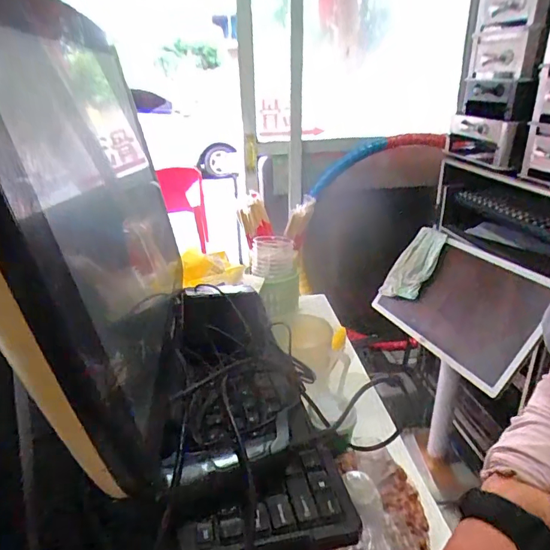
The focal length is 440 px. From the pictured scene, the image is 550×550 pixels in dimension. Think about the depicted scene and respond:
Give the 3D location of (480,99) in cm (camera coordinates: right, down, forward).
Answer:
(58.5, -50.0, 124.6)

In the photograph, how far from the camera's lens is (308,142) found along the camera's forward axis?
63.84 inches

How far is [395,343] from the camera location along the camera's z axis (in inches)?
68.90

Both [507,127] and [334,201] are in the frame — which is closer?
[507,127]

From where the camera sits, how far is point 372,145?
5.181 feet

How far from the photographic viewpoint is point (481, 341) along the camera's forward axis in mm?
1246

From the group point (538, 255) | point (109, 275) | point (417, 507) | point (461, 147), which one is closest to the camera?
point (417, 507)

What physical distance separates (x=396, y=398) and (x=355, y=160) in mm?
861

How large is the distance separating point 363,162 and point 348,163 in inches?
2.00

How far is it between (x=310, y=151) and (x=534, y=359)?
1012 millimetres

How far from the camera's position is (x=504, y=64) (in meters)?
1.15

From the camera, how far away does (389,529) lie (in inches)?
15.54

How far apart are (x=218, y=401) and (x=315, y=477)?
124 millimetres

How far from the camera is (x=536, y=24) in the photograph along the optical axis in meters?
1.06

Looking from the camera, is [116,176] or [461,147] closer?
[461,147]

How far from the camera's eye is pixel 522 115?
113.3 cm

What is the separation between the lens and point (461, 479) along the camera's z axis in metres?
1.39

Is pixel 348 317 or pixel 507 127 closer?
pixel 507 127

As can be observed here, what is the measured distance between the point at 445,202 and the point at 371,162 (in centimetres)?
32.6

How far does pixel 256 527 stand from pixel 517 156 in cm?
116.0

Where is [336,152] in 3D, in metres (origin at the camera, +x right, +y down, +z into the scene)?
(0.237, -0.473, 1.686)

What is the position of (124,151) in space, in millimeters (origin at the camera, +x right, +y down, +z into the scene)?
(-558, -458, 1624)

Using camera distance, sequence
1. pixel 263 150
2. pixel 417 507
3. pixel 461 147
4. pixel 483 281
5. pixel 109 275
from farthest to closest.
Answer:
pixel 263 150 → pixel 461 147 → pixel 483 281 → pixel 109 275 → pixel 417 507
